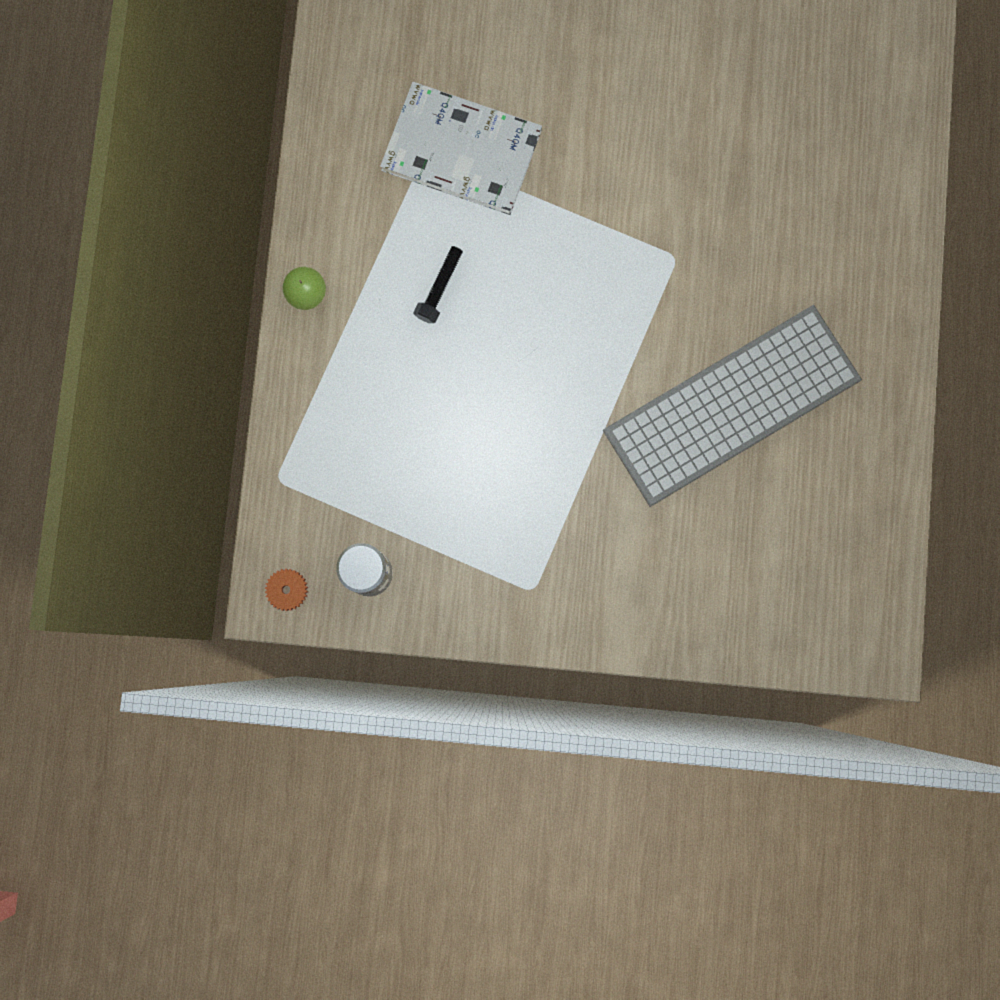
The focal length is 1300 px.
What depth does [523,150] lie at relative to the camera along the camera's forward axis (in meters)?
1.911

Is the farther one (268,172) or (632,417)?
(268,172)

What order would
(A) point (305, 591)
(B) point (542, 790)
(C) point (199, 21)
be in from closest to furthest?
(A) point (305, 591)
(C) point (199, 21)
(B) point (542, 790)

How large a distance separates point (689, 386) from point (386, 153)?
1.835 ft

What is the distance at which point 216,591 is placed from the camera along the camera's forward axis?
8.569 feet

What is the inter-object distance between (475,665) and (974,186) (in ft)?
4.712

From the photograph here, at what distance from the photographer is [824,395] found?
6.136 ft

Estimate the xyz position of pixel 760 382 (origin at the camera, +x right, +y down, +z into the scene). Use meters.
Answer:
(0.374, -0.169, 1.870)

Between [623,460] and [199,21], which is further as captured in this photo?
[199,21]

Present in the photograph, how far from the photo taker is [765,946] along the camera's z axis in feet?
8.320

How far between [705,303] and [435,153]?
1.484 feet

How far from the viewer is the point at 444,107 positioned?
191.9cm

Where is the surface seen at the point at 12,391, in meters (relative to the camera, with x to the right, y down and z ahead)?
(-0.999, -0.222, 2.670)

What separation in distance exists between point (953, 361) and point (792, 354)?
94.8cm

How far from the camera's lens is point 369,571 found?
173.5cm

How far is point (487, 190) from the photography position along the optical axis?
1.904 metres

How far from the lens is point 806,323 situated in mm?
1882
